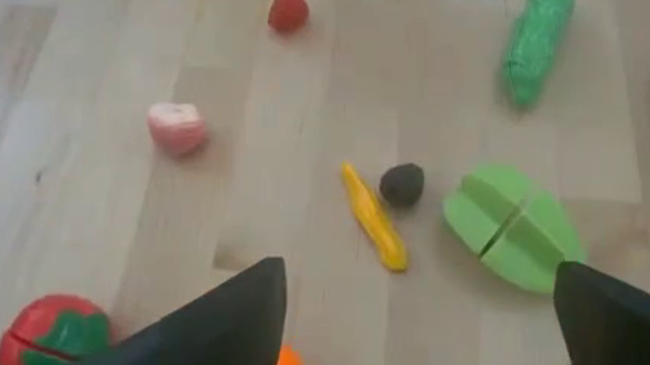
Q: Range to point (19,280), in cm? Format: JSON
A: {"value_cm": 28.0}
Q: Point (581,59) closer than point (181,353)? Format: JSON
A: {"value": false}
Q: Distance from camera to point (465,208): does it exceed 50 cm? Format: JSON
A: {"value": false}
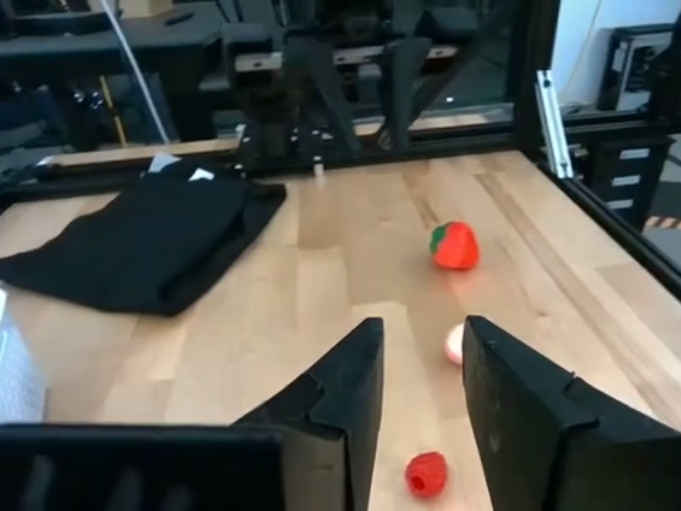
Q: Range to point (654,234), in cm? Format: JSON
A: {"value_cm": 188.9}
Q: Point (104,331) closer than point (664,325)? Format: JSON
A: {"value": false}
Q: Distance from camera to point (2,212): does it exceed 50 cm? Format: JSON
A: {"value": true}
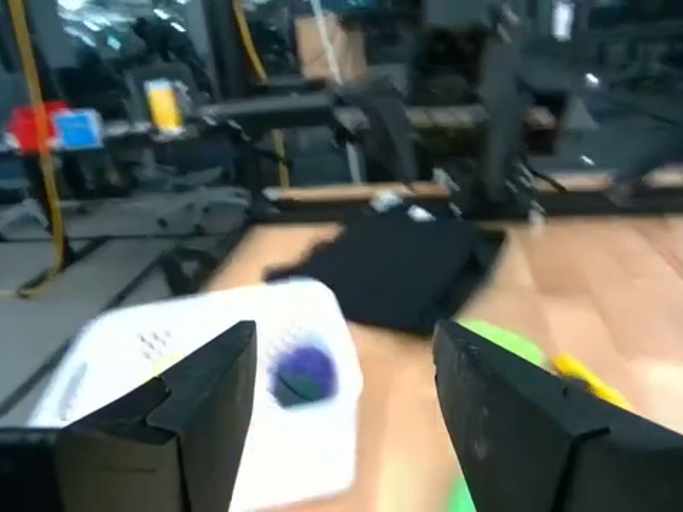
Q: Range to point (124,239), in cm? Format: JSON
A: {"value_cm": 300.5}
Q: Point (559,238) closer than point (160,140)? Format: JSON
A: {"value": true}
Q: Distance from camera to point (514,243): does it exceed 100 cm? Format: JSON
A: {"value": false}
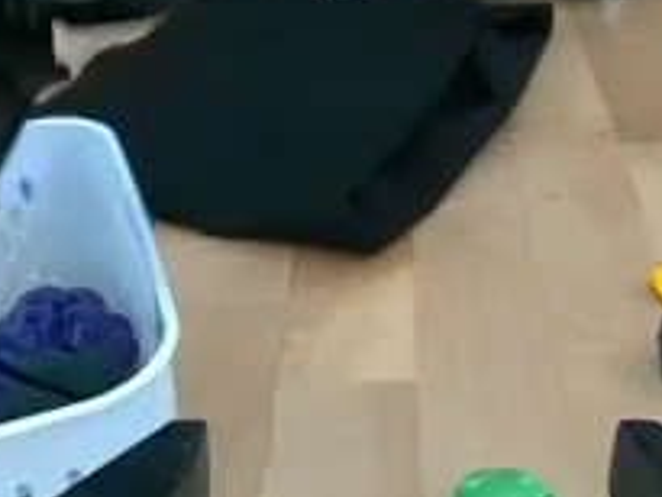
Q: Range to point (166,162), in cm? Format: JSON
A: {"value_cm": 45.9}
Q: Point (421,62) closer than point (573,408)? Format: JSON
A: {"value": false}
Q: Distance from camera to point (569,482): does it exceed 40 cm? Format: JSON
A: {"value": false}
